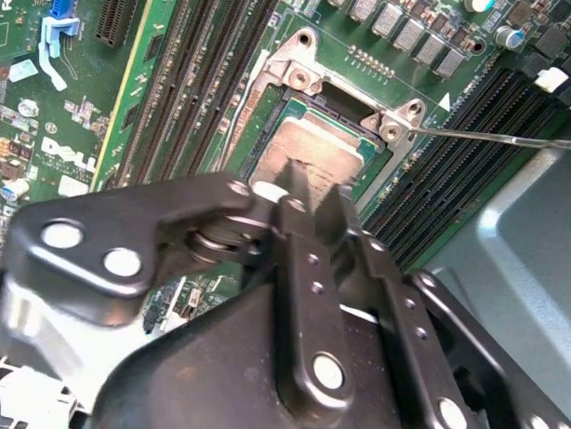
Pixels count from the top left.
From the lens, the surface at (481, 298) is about 16.7 centimetres away.
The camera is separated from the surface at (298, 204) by 11.8 centimetres.
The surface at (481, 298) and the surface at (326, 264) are 11.5 centimetres apart.
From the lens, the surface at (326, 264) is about 8.8 centimetres away.
